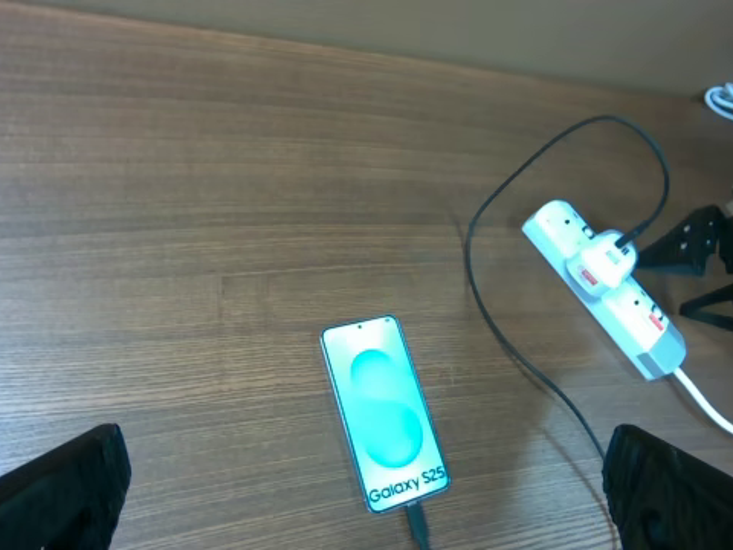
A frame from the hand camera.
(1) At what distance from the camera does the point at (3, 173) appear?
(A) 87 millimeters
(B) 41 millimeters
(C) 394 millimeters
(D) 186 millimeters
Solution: (C)
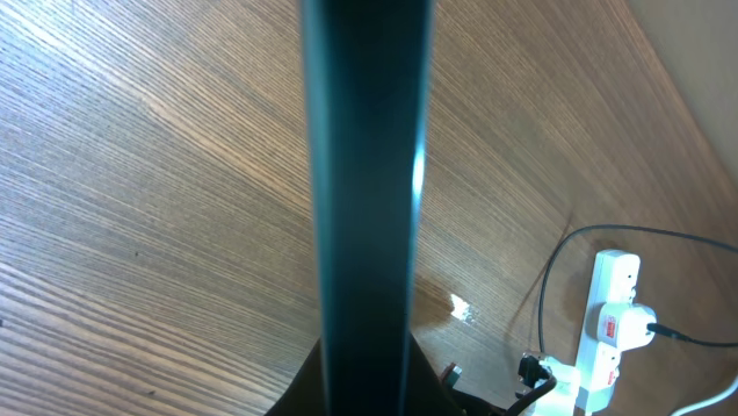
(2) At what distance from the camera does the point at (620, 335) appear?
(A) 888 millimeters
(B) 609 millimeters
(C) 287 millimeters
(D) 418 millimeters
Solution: (D)
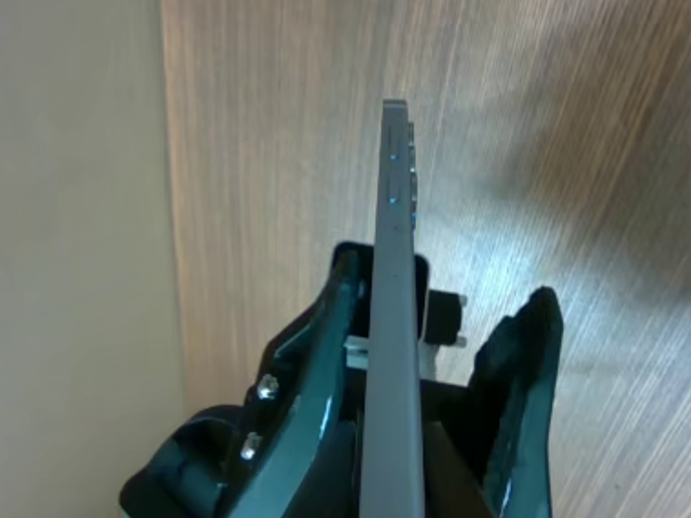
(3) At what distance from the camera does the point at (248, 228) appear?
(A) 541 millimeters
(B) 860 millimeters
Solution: (A)
